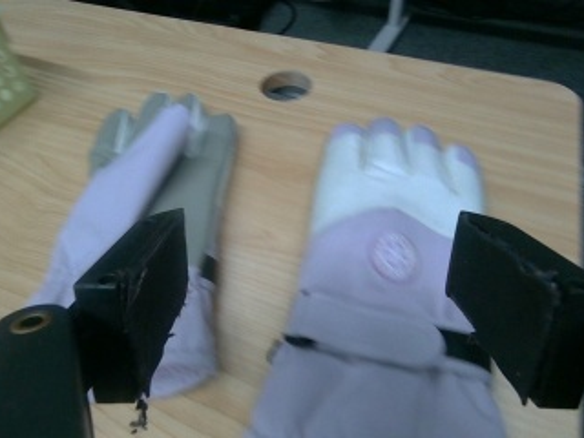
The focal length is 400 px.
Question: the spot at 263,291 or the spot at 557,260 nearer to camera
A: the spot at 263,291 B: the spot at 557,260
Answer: B

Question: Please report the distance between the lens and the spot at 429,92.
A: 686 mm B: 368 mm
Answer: B

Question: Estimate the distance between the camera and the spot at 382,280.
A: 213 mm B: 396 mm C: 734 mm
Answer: A

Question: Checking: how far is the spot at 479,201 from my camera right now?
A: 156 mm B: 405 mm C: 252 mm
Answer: C

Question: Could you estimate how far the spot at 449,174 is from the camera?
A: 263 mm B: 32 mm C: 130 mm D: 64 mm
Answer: A

